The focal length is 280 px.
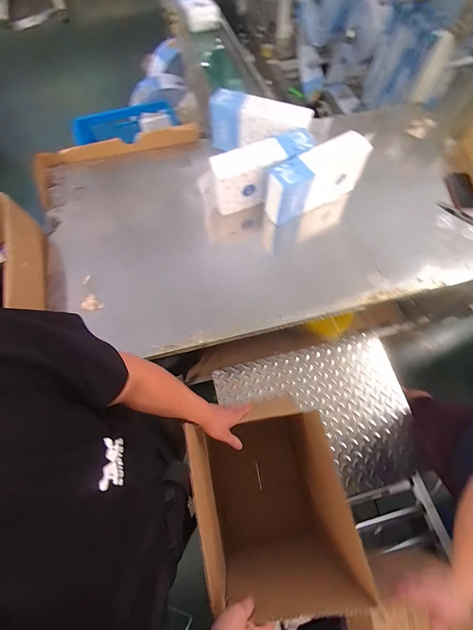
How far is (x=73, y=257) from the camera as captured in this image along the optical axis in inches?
33.92

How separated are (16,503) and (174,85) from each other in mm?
2070

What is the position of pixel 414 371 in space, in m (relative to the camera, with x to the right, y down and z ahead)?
(1.169, 0.370, 1.872)

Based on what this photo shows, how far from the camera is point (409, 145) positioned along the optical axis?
134.2 centimetres

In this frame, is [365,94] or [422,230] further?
[365,94]

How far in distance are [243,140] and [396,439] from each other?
114.4 cm

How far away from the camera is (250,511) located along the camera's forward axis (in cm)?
88.9

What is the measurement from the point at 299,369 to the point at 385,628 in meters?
0.653

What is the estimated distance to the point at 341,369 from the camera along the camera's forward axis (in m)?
1.055

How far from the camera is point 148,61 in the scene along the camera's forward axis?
1.996 m

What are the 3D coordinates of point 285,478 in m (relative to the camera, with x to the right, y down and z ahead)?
(0.159, 0.527, 0.918)

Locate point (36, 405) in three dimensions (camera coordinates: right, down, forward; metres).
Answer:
(-0.147, 0.067, 0.209)

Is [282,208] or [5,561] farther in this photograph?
[282,208]

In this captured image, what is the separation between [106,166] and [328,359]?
108.2 centimetres

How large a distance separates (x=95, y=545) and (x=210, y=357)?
1.101m

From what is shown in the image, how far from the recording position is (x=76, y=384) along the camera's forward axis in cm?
26.3

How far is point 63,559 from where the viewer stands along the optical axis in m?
0.215

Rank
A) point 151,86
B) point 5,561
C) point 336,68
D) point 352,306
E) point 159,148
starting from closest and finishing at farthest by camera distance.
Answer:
1. point 5,561
2. point 352,306
3. point 159,148
4. point 151,86
5. point 336,68

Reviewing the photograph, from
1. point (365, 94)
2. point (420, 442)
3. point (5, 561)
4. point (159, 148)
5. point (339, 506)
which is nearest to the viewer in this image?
point (5, 561)

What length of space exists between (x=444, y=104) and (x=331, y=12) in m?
1.059

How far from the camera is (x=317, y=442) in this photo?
65.0 centimetres

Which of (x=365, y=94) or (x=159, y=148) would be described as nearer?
(x=159, y=148)

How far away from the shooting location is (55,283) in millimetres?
831
